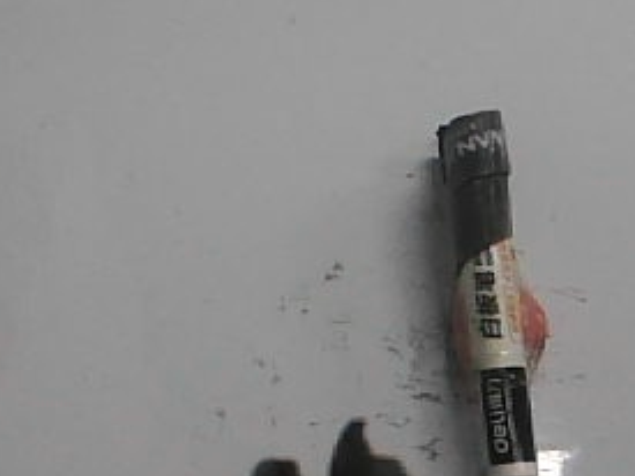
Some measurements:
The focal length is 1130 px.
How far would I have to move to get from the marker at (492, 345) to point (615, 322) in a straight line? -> Roughly 5.0 centimeters.
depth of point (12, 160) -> I'd say 38.5 centimeters.
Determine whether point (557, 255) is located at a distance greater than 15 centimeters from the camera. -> Yes
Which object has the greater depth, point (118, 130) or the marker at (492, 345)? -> I'd go with point (118, 130).
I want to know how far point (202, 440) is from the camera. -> It's 35.6 centimeters away.
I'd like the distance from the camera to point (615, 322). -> About 35.6 centimeters from the camera.
